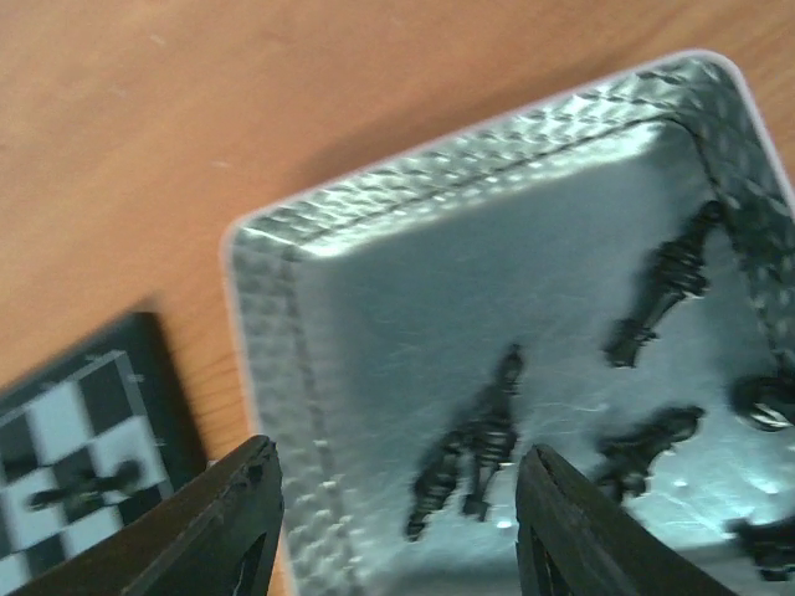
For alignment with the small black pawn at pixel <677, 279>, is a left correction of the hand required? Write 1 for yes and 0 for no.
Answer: 0
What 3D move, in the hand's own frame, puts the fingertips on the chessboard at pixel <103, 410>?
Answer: 14.3 cm left, 8.2 cm down and 10.7 cm forward
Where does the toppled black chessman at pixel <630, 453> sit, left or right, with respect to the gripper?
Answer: right
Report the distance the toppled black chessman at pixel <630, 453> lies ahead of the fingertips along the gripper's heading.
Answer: 5.2 cm
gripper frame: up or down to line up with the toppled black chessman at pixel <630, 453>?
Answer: down
